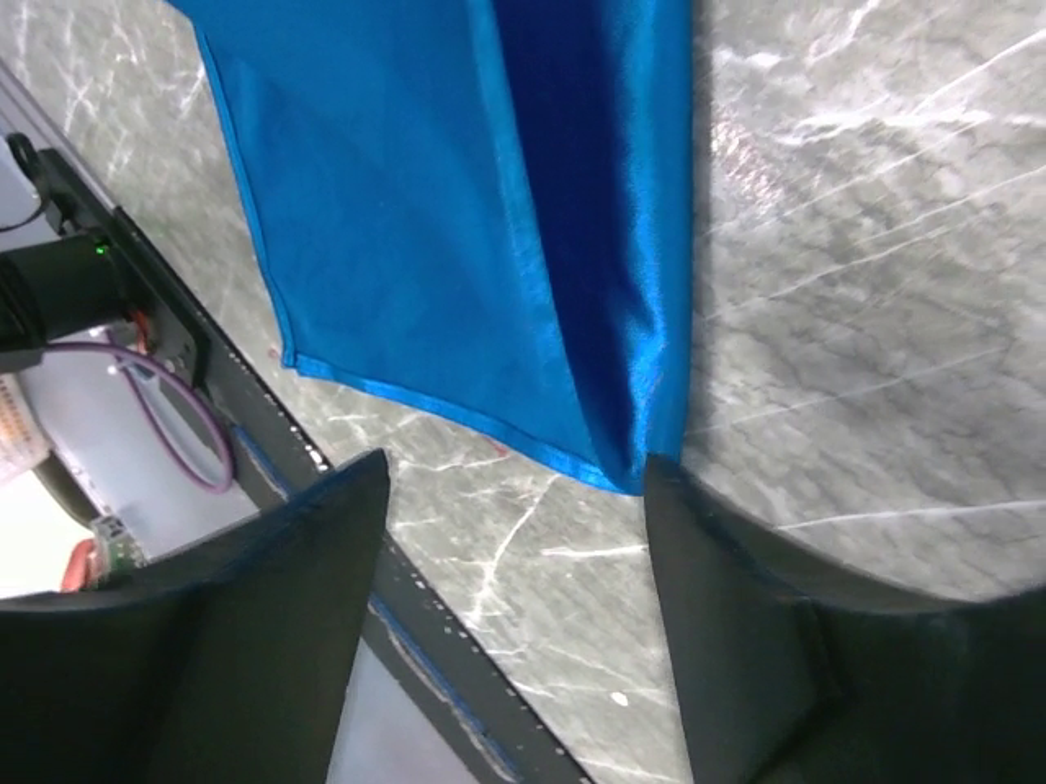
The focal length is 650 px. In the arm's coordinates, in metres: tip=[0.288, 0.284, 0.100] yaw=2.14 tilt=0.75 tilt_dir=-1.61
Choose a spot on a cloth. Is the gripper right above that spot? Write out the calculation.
Cloth: pixel (463, 170)
Going straight down, the gripper lands at: (666, 361)
Offset right in the picture ≈ -0.085 m
Offset up in the picture ≈ 0.049 m
Picture right, in the arm's axes = (cos(yaw), sin(yaw)) = (cos(2.14), sin(2.14)) = (-0.539, 0.842)
Picture up, in the arm's axes = (-sin(yaw), cos(yaw)) = (-0.842, -0.539)
Move = offset right · picture right + offset up · picture up = -0.085 · (-0.539, 0.842) + 0.049 · (-0.842, -0.539) = (0.005, -0.098) m
New position = tip + move = (0.288, 0.284) + (0.005, -0.098) = (0.293, 0.186) m
Distance to move = √(0.005² + (-0.098)²) = 0.098 m
Lined up (within 0.02 m)? 0.098 ≥ 0.02, so no
